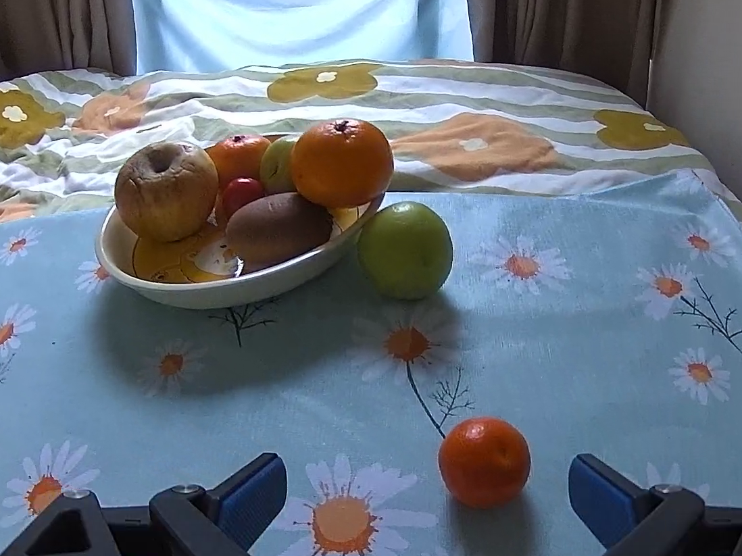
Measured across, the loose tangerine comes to 36 mm.
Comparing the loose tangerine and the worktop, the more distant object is the worktop.
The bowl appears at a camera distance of 239 mm.
